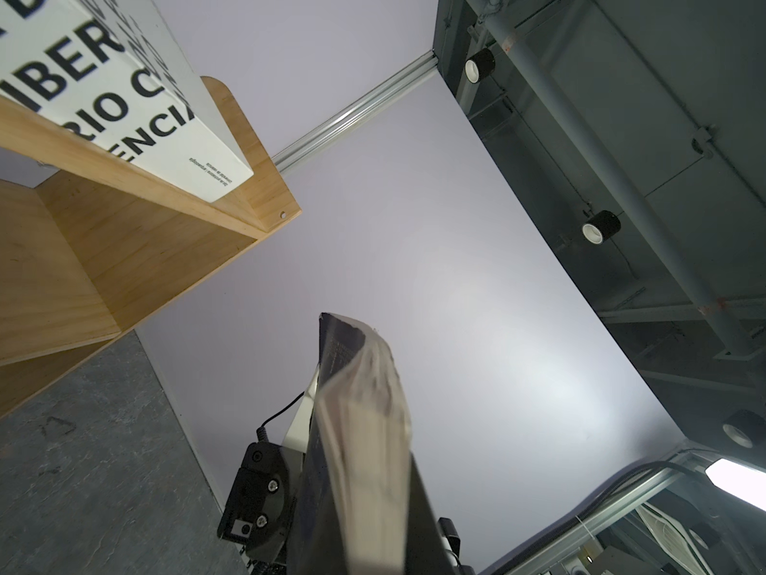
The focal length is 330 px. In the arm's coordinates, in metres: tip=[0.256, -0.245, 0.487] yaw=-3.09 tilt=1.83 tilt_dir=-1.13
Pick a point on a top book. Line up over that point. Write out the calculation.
Top book: pixel (89, 61)
Where the gripper would land: below the picture
Error right in the picture: about -0.163 m
Error up in the picture: about 0.026 m
Picture right, in the arm's axes = (cos(yaw), sin(yaw)) = (cos(-3.09), sin(-3.09)) = (-0.999, -0.052)
Picture up, in the arm's axes = (-sin(yaw), cos(yaw)) = (0.052, -0.999)
Move = error right * picture right + error up * picture up = -0.163 * (-0.999, -0.052) + 0.026 * (0.052, -0.999) = (0.164, -0.017) m
Target = tip + move = (0.256, -0.245) + (0.164, -0.017) = (0.420, -0.262) m
Distance to move = sqrt(0.164^2 + (-0.017)^2) = 0.165 m
Already lined up (within 0.02 m)? 0.165 >= 0.02, so no
